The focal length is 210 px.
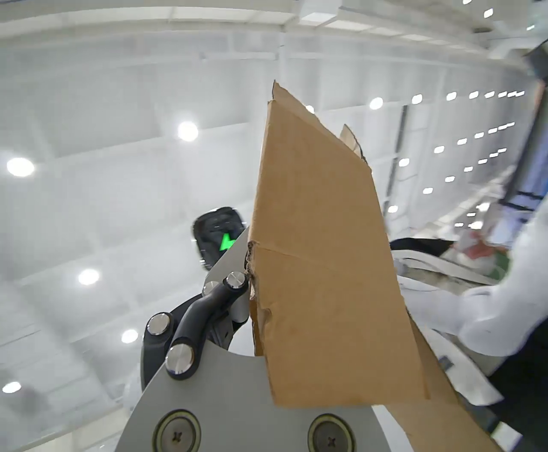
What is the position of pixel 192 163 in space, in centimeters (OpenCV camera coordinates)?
(-110.6, -88.4, 320.4)

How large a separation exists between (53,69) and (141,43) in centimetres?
109.6

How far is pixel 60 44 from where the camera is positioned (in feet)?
6.961

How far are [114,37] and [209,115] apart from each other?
141.0 cm

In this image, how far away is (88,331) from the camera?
12.138 ft

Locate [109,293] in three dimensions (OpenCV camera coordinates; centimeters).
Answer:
(-270.3, 131.0, 357.7)

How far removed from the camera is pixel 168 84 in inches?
107.07

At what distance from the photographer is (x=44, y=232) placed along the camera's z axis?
2901mm

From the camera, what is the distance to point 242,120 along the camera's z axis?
318.1cm

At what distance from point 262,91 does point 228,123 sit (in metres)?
0.722

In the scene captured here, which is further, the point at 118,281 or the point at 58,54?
the point at 118,281

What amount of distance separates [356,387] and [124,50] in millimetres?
3639

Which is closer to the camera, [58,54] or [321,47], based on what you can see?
[58,54]

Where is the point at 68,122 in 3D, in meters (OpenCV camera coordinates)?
(-2.497, -1.267, 2.520)

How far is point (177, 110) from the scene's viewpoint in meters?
2.873

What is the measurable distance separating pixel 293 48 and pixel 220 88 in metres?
1.315

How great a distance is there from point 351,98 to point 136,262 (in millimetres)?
4856

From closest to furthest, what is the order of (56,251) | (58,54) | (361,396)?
(361,396)
(58,54)
(56,251)

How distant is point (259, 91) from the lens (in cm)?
308.4

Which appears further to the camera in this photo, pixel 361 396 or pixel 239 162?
pixel 239 162

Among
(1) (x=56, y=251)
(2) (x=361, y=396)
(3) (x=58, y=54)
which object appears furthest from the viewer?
(1) (x=56, y=251)

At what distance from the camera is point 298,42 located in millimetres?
2982

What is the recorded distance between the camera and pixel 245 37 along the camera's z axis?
2.751 meters
